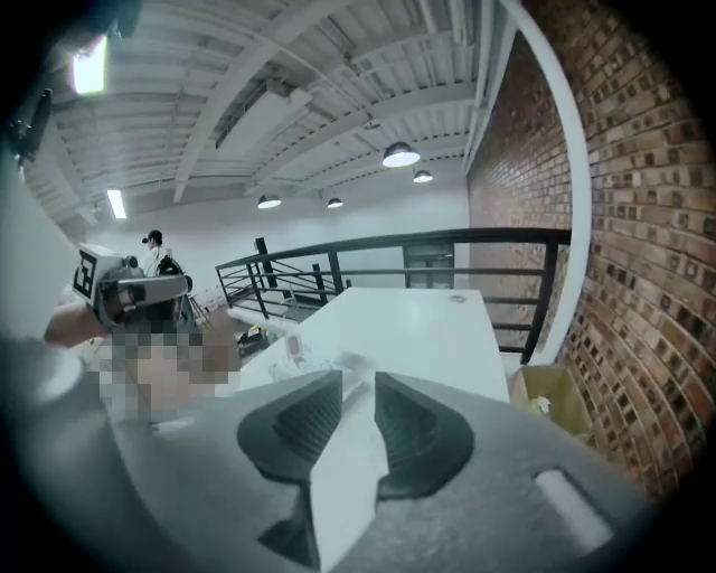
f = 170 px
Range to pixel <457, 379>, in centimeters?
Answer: 28.1
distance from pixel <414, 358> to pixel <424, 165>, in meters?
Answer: 6.595
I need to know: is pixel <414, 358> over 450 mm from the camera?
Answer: No
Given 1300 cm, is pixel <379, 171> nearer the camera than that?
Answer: Yes
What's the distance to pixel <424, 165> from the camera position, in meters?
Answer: 4.849
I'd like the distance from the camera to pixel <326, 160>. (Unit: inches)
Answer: 155.5
